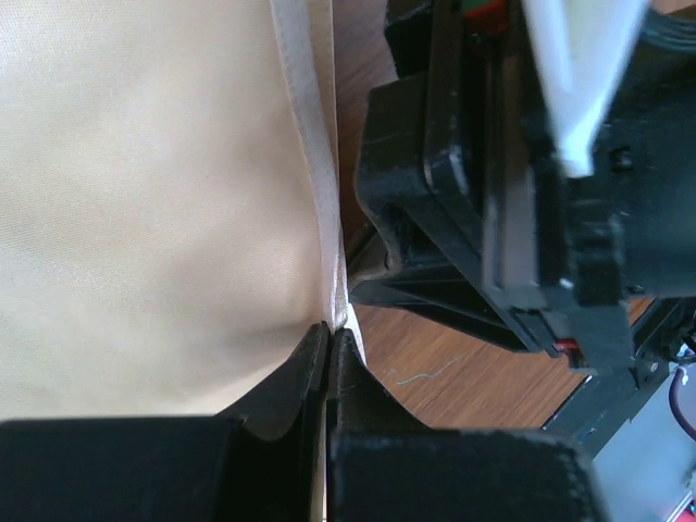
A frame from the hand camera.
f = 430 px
(1) Say the depth of the spot at (481, 59). Give it in cm. Reply in plain English.
Solution: The spot at (481, 59) sits about 6.7cm away.
(2) Who's closer to the camera, the spot at (355, 257) or the spot at (201, 156)? Reply in plain English.
Solution: That's the spot at (201, 156).
(3) Find the distance between the spot at (138, 17) and the camera. Give it in cm. Reply in plain English.
Solution: That's 11.1cm.
(4) So how far away from us is the spot at (42, 414) in this picture in cm? Reply in plain English.
Solution: Around 13.9cm.
(5) From the camera's viewpoint, is the spot at (75, 56) closer in than the spot at (574, 78)? Yes or no?
Solution: no
(6) The spot at (355, 257) from the spot at (75, 56), distance in cm? Reply in plain English.
Solution: I'd say 10.3cm.
(7) how far is the spot at (574, 78) from the spot at (481, 59) in real life
Give it in cm. Reply in plain English.
Solution: About 2.3cm apart.
